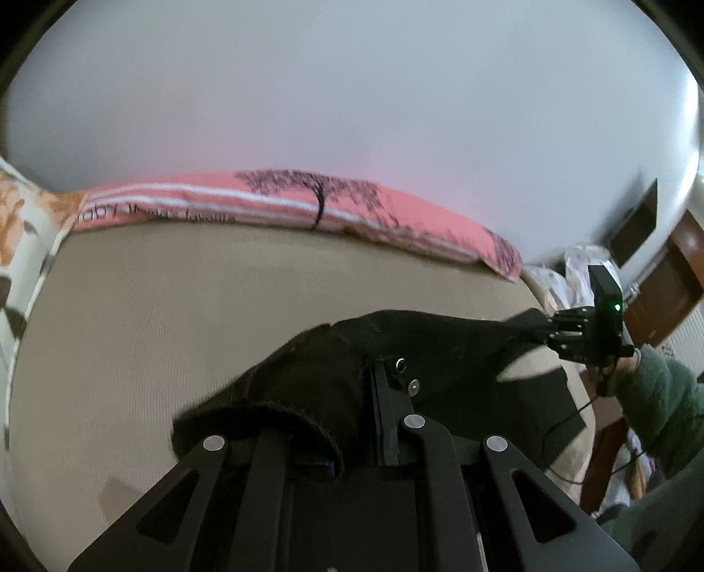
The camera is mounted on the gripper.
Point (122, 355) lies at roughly 7.5 in from the camera.
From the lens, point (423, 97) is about 16.7 in away.
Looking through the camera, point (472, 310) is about 20.4 in away.
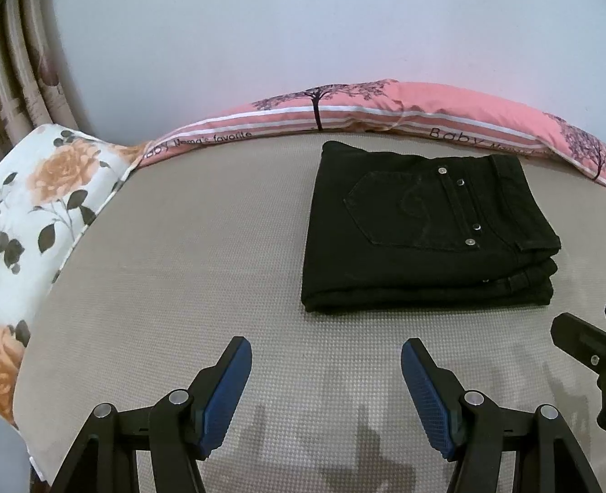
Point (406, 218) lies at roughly 9.8 in from the camera.
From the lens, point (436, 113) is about 14.3 in away.
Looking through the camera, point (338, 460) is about 5.8 in away.
